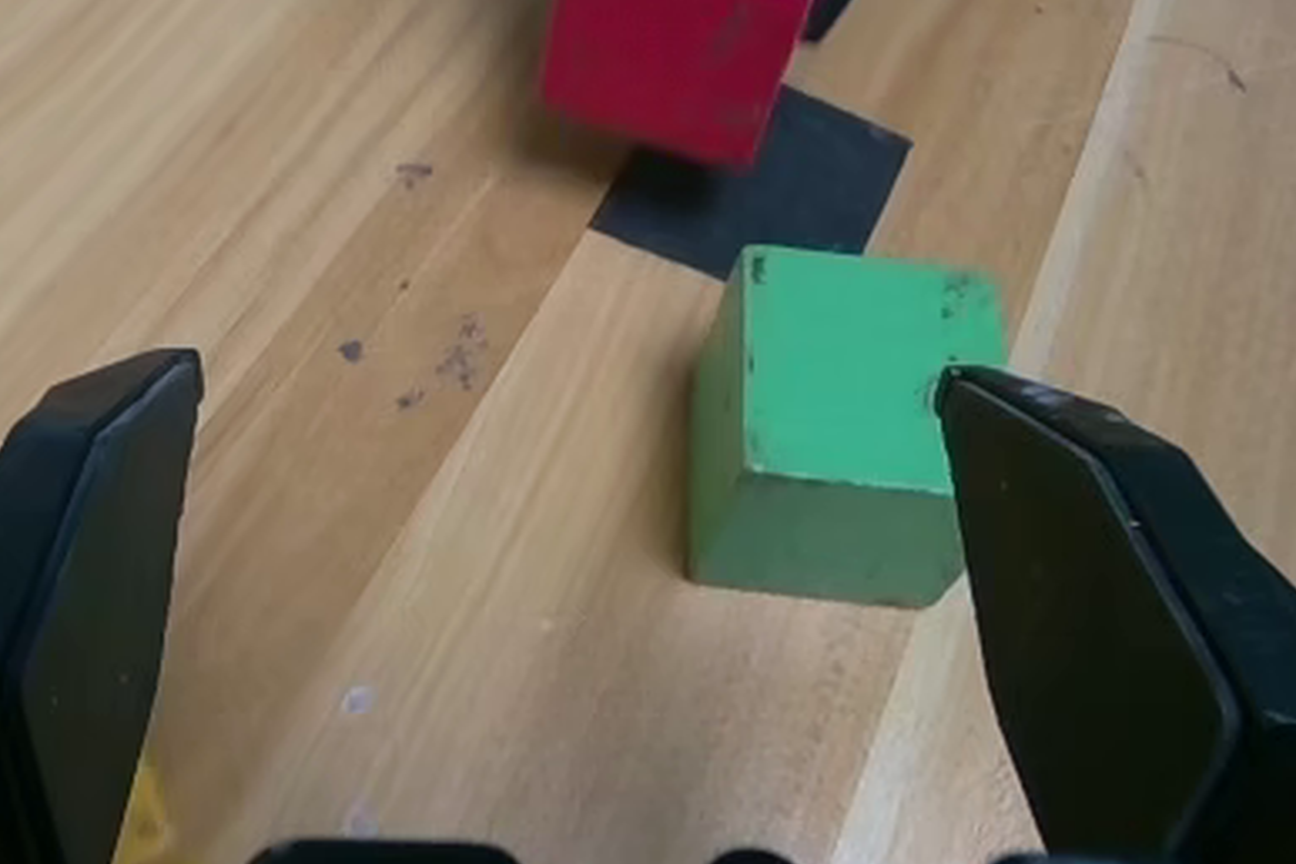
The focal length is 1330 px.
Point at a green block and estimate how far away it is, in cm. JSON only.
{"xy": [815, 490], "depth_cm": 18.2}
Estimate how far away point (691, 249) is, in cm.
24.8
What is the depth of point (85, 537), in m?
0.088
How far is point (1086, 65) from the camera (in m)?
0.281
